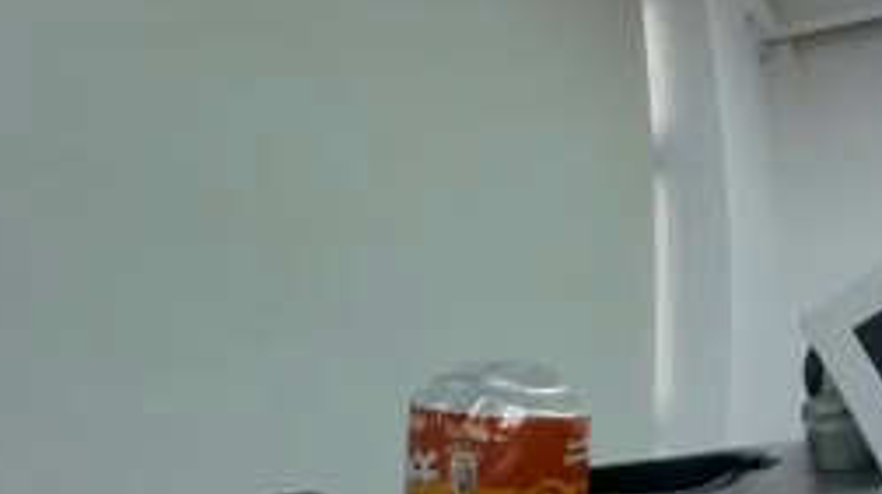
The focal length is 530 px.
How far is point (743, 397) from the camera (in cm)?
152.2
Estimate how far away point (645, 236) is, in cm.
148.1
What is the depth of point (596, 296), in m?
1.250
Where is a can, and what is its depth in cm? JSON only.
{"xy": [502, 453], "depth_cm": 15.8}
